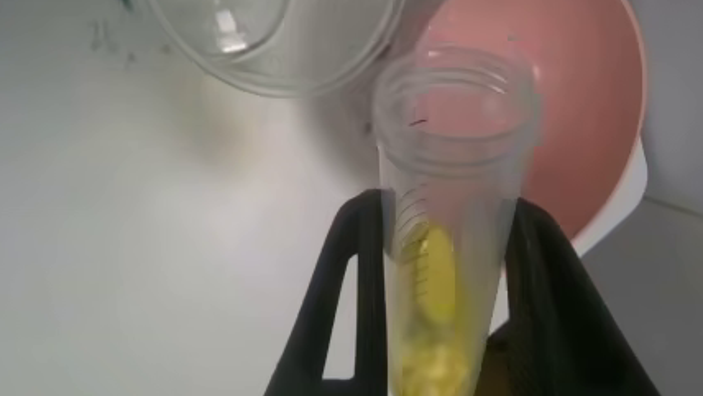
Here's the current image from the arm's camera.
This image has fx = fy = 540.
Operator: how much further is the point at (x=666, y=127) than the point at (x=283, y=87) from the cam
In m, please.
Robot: Around 0.092 m.
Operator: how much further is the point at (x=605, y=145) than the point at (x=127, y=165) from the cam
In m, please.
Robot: Around 0.038 m.
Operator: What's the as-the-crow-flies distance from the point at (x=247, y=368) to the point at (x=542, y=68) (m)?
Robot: Around 0.238 m.
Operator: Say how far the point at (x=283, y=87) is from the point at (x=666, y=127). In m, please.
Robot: Around 0.271 m.
